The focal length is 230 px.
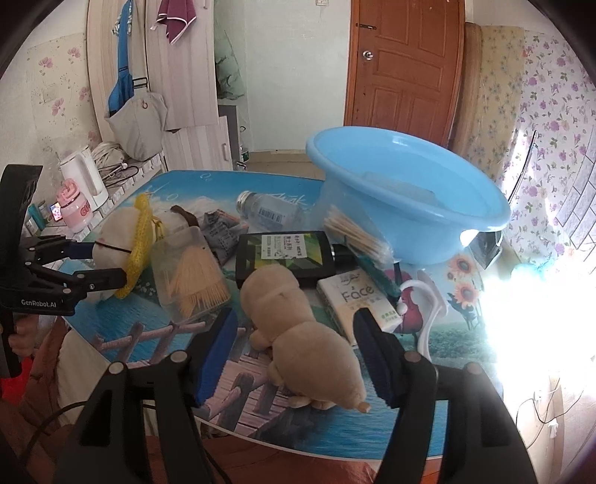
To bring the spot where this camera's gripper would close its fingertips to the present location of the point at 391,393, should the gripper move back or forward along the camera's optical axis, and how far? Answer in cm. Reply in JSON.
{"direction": "back", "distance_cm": 6.7}

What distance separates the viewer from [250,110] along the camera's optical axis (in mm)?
1378

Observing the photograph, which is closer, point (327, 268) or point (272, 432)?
point (272, 432)

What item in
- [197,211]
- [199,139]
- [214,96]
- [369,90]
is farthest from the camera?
[369,90]

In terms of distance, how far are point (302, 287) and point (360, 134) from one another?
0.806ft

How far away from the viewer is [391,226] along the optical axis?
182 millimetres

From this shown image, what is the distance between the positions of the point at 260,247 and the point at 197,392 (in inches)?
6.21

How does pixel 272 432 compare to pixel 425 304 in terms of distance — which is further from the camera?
pixel 425 304

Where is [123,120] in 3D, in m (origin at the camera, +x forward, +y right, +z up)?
(0.609, -0.688, 0.528)

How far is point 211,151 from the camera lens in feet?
3.313

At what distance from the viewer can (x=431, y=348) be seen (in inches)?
6.25

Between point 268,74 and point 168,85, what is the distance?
0.793 m

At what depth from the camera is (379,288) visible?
0.179 metres

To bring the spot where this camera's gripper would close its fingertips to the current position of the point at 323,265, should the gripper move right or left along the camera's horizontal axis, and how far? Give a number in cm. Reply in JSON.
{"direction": "right", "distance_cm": 2.4}

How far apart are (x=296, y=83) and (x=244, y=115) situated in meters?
0.424

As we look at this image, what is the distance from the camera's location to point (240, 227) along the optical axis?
0.835ft

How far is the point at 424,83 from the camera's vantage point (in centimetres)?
110.5

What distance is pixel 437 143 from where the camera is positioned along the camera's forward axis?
1425 millimetres

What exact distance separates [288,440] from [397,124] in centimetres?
181.8

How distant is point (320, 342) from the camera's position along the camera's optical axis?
0.393 ft

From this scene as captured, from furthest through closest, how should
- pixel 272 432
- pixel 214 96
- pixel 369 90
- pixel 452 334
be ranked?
1. pixel 369 90
2. pixel 214 96
3. pixel 452 334
4. pixel 272 432

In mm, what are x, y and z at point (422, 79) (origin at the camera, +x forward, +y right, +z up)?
(1088, 901, 1217)

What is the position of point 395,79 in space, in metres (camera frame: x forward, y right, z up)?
(1.130, 0.693, 1.185)

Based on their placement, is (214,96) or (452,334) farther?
(214,96)

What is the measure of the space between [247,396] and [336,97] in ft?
5.470

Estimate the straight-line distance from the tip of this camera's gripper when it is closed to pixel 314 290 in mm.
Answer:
76

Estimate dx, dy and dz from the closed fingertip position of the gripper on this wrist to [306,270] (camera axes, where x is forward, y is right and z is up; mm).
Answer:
(66, 9, 21)
